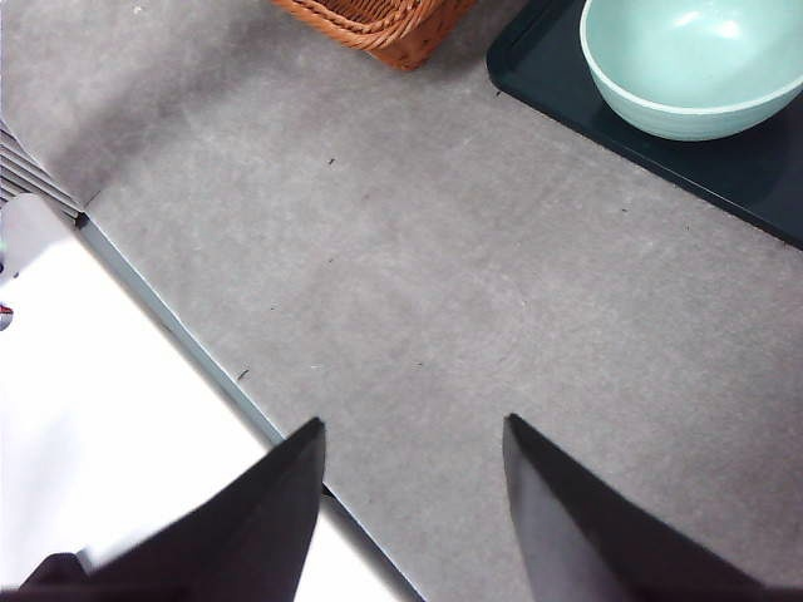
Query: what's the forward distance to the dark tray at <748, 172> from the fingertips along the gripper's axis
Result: 20.3 cm
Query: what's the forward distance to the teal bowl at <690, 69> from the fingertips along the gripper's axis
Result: 25.7 cm
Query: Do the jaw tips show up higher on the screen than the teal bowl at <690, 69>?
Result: No
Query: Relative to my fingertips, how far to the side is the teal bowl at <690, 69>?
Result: Right by 16.4 cm
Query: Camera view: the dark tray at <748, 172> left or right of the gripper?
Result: Right
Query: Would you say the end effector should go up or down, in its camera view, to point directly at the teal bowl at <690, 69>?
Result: Up
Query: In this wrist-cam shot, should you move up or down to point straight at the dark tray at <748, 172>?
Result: Up
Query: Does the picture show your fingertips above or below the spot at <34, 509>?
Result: Above
